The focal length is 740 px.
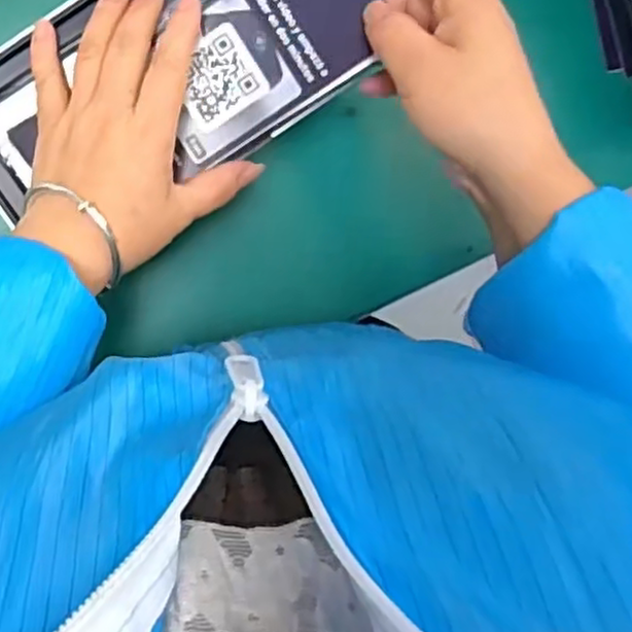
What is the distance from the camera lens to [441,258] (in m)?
0.489

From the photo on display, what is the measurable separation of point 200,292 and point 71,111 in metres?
0.168

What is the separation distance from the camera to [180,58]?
35.0 centimetres

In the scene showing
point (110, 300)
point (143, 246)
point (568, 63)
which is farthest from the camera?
point (568, 63)

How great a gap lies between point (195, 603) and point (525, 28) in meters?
0.455

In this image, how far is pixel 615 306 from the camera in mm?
322

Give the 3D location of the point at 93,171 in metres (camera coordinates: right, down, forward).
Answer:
(-0.108, -0.070, 0.340)

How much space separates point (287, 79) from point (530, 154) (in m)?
0.129

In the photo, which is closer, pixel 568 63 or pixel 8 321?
pixel 8 321

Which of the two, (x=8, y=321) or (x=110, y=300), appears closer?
(x=8, y=321)

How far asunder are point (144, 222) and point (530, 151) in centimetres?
17.5

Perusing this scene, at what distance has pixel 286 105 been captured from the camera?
37.4 cm

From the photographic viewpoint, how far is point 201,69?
0.375 meters

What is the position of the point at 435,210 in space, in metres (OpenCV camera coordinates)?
(0.074, -0.070, 0.483)

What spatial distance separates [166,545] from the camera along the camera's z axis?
0.160 metres

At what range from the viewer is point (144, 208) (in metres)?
0.344

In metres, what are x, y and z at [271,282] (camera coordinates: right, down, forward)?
(-0.033, -0.024, 0.499)

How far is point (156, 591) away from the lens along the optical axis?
0.513 feet

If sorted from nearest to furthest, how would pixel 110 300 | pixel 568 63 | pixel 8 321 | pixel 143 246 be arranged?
pixel 8 321
pixel 143 246
pixel 110 300
pixel 568 63

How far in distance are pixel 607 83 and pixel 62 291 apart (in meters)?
0.391

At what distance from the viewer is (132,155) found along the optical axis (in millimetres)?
343
